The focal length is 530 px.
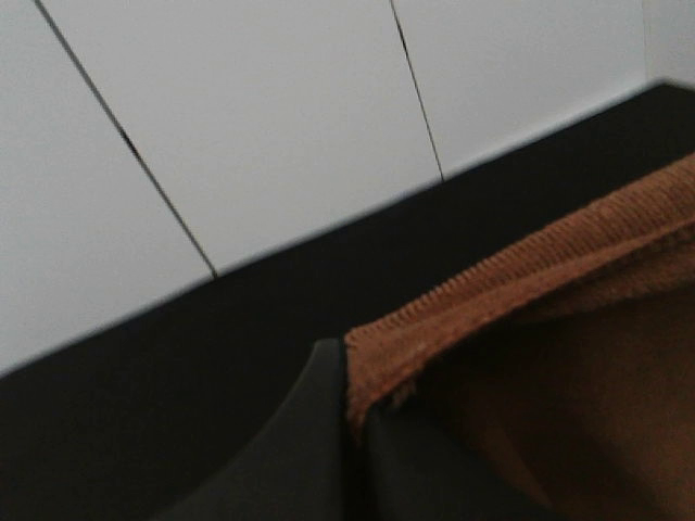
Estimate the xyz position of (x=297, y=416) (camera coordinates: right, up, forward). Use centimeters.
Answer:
(-0.8, -2.8, 8.4)

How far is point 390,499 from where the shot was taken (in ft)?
0.205

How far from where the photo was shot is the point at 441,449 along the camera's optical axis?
7.5 centimetres

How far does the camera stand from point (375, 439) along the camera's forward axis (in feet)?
0.257

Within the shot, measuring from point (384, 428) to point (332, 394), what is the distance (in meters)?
0.013

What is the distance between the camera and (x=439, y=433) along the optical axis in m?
0.080

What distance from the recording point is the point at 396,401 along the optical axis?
89mm

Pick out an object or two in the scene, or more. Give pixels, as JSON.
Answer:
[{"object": "towel", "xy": [521, 294]}]

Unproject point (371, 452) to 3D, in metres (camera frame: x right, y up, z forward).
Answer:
(0.004, -0.030, 0.076)

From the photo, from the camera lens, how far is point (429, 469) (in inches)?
2.75

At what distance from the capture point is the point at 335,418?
84 millimetres

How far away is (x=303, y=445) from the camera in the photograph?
7.6 cm
